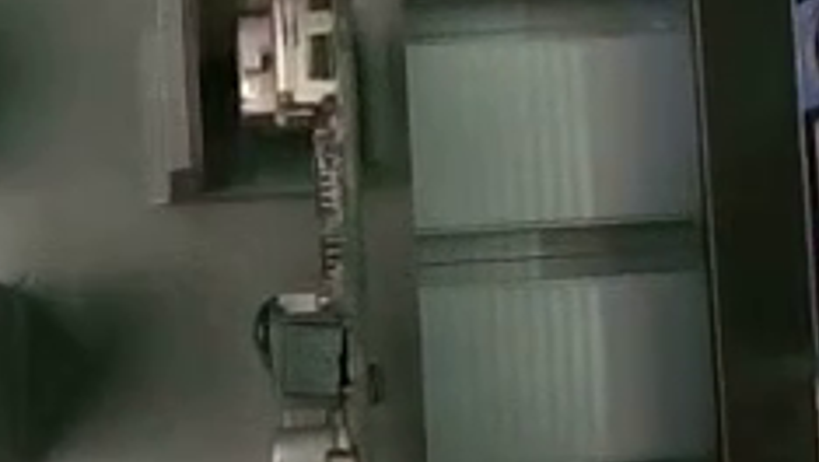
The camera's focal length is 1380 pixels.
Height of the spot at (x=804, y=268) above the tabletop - 1.8 cm
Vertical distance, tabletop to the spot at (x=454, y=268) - 0.0 cm
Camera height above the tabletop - 22.4 cm
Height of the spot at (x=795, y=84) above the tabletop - 1.9 cm
